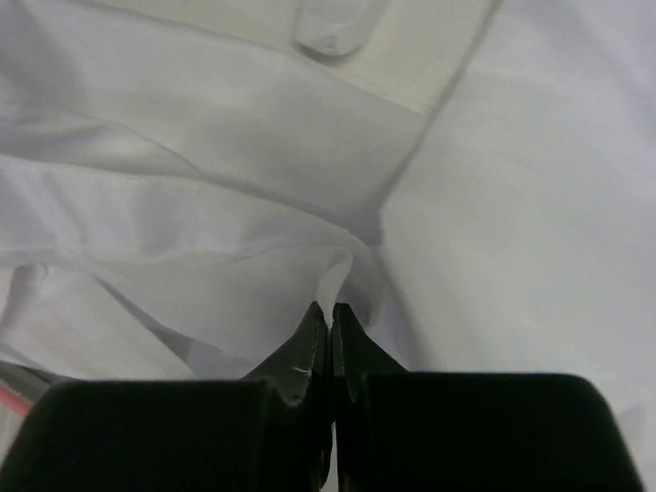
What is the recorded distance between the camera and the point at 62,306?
19.8cm

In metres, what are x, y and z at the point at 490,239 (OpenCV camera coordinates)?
(0.076, -0.005, 0.194)

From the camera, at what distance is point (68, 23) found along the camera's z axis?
203 mm

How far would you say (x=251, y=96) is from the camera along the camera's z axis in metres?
0.208

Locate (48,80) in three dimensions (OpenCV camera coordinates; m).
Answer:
(-0.149, -0.088, 0.209)

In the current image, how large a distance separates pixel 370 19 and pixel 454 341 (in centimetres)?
16.1

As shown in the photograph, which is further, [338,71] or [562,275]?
[338,71]

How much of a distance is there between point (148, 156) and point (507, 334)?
0.197 meters

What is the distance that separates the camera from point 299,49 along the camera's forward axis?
0.210 m

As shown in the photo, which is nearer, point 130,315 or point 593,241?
point 593,241

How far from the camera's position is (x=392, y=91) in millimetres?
204

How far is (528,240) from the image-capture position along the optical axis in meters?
0.189

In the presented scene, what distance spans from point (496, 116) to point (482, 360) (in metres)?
0.115

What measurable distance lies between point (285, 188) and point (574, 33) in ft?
0.484

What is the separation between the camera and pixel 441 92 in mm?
199

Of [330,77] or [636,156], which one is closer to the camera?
[636,156]

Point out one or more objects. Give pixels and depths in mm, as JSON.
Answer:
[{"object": "white cloth", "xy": [206, 205], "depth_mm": 188}]

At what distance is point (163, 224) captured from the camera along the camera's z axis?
189mm
